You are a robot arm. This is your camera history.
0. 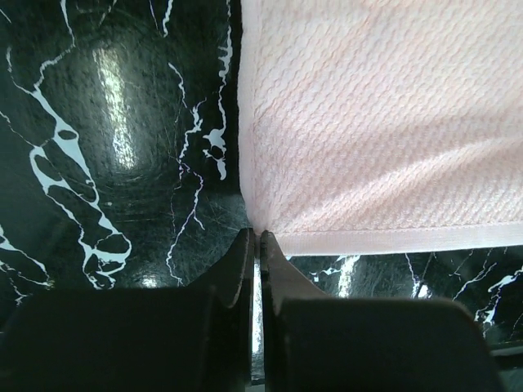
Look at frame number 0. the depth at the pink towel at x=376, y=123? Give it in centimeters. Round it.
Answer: about 16 centimeters
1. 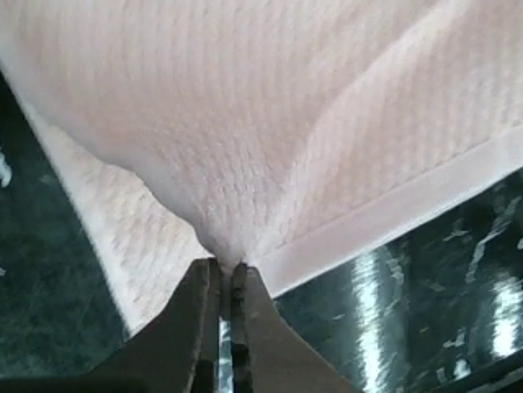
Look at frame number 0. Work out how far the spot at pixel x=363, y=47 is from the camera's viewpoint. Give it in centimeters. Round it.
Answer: about 14 centimeters
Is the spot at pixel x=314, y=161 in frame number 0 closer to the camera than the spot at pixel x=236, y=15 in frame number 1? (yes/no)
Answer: yes
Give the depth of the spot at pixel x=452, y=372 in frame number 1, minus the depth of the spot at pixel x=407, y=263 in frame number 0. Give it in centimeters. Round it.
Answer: 11 centimeters
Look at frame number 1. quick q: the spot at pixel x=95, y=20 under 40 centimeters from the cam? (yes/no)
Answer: yes
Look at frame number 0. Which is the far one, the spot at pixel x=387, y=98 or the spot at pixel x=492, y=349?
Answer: the spot at pixel x=492, y=349
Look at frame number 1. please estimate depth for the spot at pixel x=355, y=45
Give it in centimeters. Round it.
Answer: about 19 centimeters
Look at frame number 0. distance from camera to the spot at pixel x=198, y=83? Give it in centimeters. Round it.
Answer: about 14 centimeters
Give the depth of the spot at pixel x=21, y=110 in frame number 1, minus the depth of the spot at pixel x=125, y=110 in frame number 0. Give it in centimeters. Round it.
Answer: 4 centimeters
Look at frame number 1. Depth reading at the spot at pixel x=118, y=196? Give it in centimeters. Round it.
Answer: about 21 centimeters
